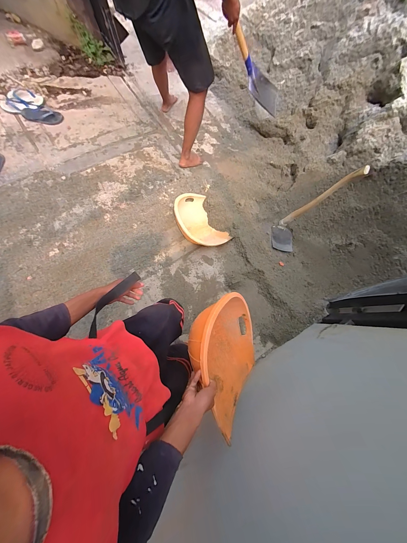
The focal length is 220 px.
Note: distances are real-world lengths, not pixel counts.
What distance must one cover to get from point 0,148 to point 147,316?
1.76 meters

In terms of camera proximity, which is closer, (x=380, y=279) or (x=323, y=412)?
(x=323, y=412)

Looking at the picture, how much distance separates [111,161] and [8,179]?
66.7 centimetres

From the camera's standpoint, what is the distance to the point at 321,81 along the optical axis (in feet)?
5.25

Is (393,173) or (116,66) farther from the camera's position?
(116,66)

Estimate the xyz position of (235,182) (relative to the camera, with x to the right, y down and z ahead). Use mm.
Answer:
(261, -714, 1737)

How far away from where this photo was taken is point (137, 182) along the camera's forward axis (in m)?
1.57

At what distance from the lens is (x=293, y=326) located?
1.27 m

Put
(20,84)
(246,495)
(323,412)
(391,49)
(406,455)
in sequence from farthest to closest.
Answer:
(20,84)
(391,49)
(323,412)
(246,495)
(406,455)

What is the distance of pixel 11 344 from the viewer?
0.785 ft

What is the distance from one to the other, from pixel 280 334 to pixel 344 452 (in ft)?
2.74

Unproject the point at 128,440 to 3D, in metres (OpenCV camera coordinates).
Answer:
(-0.110, 0.247, 0.315)

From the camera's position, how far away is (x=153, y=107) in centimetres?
183.9

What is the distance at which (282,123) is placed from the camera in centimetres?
176.9

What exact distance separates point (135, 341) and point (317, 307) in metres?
1.09

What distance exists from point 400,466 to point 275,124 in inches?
83.24

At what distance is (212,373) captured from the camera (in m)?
0.75

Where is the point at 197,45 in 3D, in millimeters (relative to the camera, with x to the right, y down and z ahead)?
(-32, -1161, 1109)

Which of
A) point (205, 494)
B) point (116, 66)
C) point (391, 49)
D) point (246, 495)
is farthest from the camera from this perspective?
point (116, 66)

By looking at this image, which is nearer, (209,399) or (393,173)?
(209,399)

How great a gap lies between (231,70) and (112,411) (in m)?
2.65

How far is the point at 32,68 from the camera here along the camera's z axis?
5.448 ft

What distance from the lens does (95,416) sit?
267 mm
